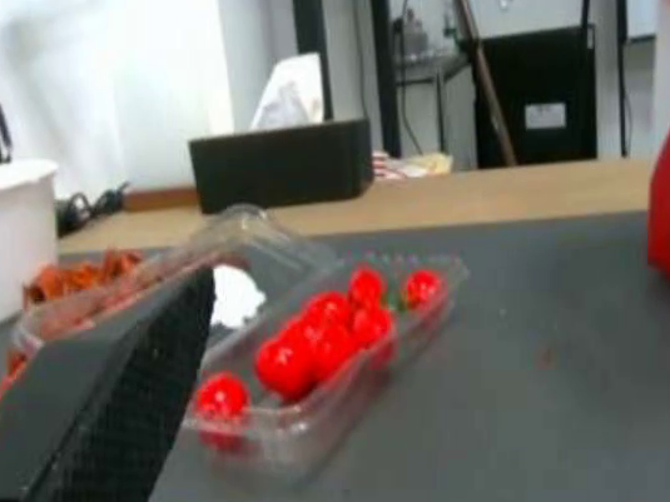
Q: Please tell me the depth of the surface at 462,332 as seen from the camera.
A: It's 38.7 centimetres away.
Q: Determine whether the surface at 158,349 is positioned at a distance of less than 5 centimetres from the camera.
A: nope
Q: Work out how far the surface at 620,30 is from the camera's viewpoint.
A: Estimated at 229.1 centimetres.
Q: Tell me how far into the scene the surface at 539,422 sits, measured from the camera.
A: 28.7 centimetres from the camera.
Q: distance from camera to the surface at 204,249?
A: About 48.0 centimetres from the camera.
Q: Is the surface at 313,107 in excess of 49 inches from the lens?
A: nope
